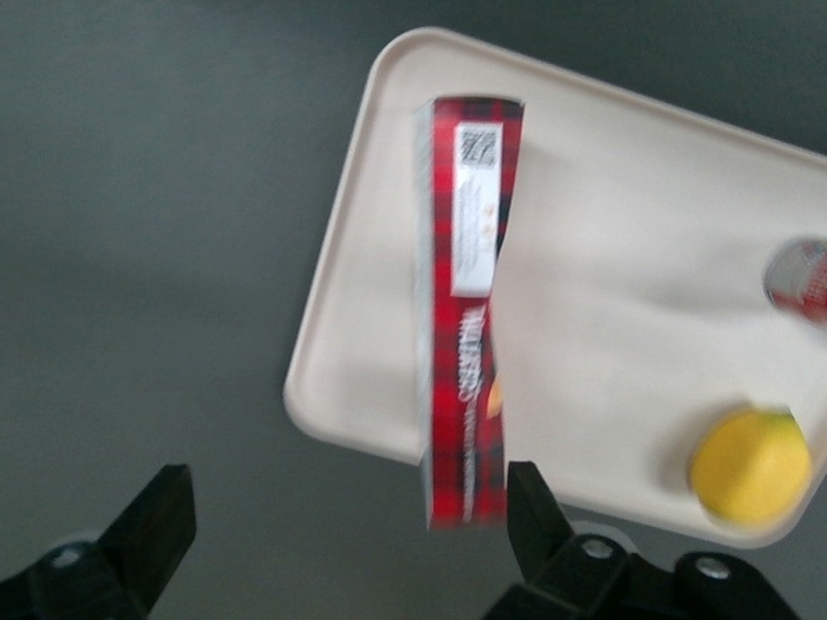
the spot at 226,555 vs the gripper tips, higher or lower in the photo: lower
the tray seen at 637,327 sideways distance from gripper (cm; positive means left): -18.3
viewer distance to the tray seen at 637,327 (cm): 36.2
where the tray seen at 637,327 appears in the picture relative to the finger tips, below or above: above
